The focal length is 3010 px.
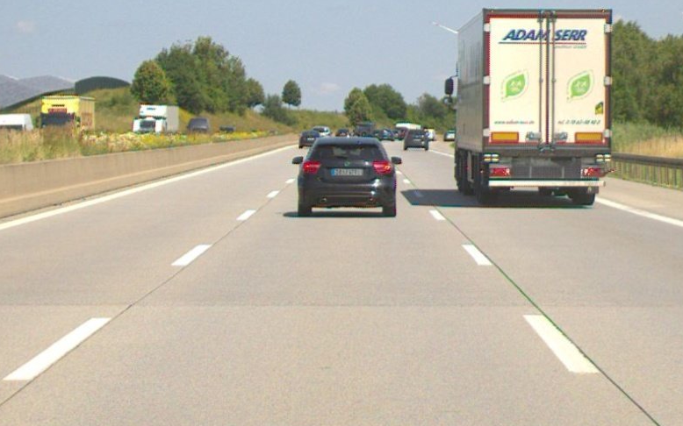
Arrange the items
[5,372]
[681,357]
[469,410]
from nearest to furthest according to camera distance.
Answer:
[469,410] → [5,372] → [681,357]

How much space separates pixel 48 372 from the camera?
19.0 m

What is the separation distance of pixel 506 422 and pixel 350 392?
188 centimetres

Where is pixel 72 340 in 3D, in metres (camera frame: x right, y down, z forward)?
(-1.97, 0.92, 22.03)

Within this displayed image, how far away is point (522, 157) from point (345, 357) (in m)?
39.5

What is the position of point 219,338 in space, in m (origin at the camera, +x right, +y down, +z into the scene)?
(-0.90, 0.92, 22.22)

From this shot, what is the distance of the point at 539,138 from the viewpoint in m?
59.7

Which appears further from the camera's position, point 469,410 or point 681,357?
point 681,357

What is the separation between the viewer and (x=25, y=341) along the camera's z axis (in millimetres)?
21947

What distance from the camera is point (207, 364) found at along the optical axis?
20.0 m

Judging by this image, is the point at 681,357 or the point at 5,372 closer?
the point at 5,372

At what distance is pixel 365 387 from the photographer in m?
18.2

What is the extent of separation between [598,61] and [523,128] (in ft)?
6.51

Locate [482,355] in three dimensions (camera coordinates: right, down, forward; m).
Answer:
(0.97, 0.97, 20.74)

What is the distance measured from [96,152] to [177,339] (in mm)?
46103

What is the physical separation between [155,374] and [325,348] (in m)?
2.45

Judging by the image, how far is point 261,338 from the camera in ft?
73.0

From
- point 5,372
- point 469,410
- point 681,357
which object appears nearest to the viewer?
point 469,410

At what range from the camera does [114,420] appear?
16.1 m

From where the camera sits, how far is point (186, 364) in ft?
65.4

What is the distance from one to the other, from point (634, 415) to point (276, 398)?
2215 mm

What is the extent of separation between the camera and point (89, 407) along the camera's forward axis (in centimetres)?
1679
